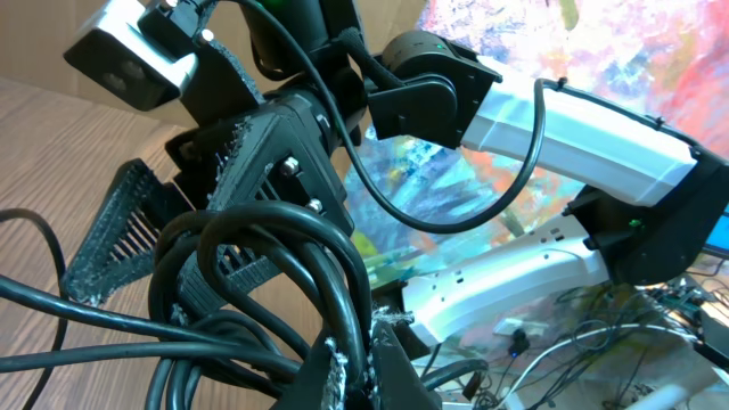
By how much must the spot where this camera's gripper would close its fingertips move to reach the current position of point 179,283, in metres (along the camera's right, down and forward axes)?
(-0.059, -0.009, 0.023)

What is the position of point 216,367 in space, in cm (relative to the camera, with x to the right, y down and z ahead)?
(-4.6, 5.0, 11.3)

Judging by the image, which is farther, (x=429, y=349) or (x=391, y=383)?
(x=429, y=349)

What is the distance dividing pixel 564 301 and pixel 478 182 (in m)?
0.78

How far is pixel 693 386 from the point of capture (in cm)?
109.8

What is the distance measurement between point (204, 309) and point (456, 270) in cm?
30.8

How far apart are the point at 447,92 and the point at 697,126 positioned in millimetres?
1215

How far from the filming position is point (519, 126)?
26.0 cm

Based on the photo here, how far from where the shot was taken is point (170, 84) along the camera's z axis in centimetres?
16.6

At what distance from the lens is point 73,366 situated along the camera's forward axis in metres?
0.39

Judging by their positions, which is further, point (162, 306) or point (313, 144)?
point (313, 144)

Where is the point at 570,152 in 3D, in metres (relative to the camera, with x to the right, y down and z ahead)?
(0.154, -0.040, 0.278)

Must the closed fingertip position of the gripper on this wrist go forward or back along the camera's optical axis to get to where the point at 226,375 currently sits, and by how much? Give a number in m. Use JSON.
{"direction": "forward", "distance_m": 0.020}

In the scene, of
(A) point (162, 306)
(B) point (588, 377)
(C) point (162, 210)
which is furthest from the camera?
(B) point (588, 377)

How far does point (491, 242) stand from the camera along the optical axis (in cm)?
119.9

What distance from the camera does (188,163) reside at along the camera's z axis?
0.22m

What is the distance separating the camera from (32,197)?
0.53 meters

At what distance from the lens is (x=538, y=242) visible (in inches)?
14.27

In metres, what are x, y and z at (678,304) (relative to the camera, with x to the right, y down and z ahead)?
(0.930, 0.294, 1.090)

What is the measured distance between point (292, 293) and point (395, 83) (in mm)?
429

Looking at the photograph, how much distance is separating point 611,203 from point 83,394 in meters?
0.55

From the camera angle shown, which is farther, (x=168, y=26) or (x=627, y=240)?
(x=627, y=240)

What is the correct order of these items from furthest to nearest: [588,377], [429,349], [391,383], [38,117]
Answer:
[588,377] → [38,117] → [429,349] → [391,383]

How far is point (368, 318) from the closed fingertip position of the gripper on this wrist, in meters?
0.01

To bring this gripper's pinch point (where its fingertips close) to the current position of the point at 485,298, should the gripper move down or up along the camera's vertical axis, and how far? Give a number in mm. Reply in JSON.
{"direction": "down", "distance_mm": 59}

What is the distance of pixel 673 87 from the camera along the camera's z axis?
95.1cm

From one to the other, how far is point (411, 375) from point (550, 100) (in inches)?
9.80
